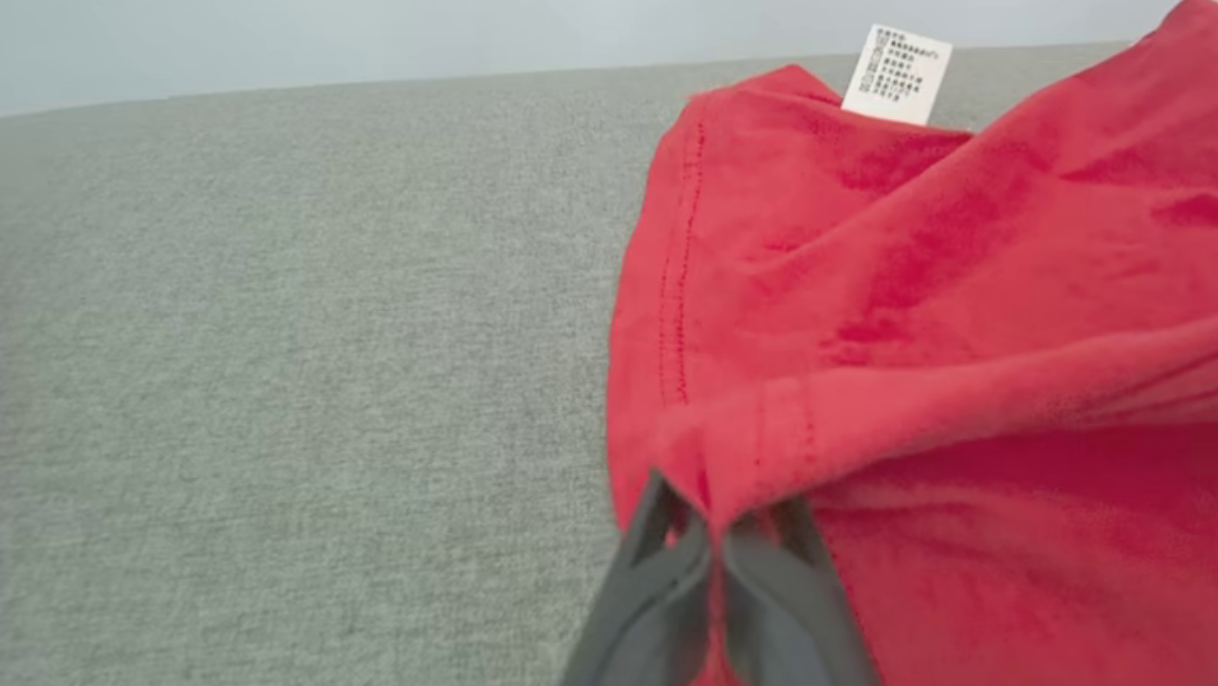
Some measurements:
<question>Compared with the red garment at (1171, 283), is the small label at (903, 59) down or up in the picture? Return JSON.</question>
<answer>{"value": "up"}</answer>
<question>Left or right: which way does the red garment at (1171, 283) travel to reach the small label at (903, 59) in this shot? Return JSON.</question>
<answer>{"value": "left"}</answer>
